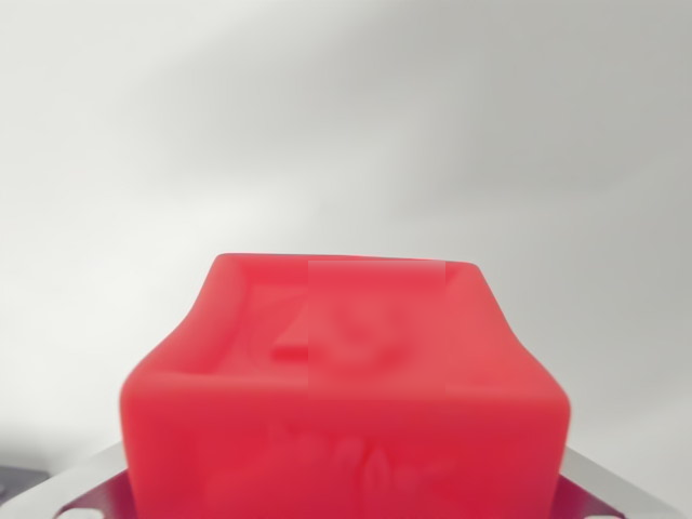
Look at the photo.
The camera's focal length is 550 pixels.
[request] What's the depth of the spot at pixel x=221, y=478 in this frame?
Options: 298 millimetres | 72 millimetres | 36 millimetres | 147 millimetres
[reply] 72 millimetres
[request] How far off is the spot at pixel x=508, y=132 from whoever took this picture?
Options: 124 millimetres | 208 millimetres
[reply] 208 millimetres
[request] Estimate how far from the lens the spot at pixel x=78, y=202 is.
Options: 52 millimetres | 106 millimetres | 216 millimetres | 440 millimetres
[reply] 216 millimetres
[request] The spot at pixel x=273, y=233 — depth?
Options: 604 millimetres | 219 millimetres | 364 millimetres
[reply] 219 millimetres
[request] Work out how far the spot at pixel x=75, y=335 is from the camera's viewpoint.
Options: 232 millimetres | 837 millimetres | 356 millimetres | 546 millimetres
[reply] 232 millimetres
